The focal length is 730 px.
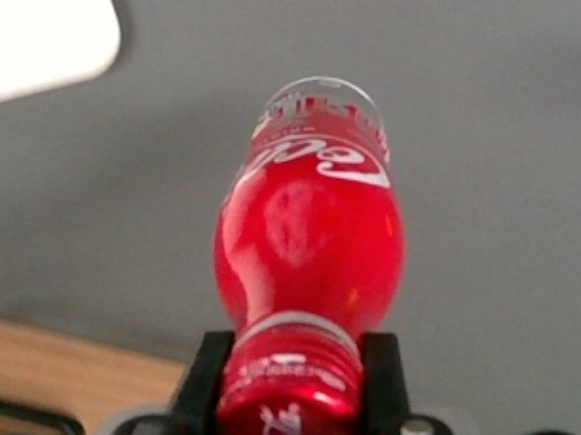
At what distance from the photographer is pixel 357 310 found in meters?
0.16

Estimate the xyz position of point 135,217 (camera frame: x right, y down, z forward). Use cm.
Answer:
(-12.0, -0.1, 58.3)

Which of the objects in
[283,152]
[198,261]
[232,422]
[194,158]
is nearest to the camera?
[232,422]

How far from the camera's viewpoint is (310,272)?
0.521 feet

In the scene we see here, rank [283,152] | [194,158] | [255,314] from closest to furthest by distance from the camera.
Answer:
[255,314] → [283,152] → [194,158]

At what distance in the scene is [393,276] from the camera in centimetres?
18.1

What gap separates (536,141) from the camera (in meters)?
0.55

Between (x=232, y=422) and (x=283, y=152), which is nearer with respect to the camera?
(x=232, y=422)

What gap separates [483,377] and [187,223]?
0.28 meters

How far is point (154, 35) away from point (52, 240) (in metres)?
0.19

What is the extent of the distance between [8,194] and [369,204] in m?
0.46

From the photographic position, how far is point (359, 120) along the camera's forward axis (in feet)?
0.79

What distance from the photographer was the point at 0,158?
564 mm

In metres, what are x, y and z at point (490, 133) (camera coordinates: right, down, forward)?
(0.152, -0.063, 0.545)

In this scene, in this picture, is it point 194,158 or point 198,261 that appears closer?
point 194,158

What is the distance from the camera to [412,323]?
0.62 m

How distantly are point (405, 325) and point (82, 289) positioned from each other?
265 mm

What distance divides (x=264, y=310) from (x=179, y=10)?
0.40m

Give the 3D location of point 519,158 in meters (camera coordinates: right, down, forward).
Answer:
(0.176, -0.045, 0.553)

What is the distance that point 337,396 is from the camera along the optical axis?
124mm

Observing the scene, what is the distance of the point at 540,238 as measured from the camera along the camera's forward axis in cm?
58.2

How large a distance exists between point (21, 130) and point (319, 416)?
1.597 feet

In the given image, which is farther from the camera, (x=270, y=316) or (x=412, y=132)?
(x=412, y=132)
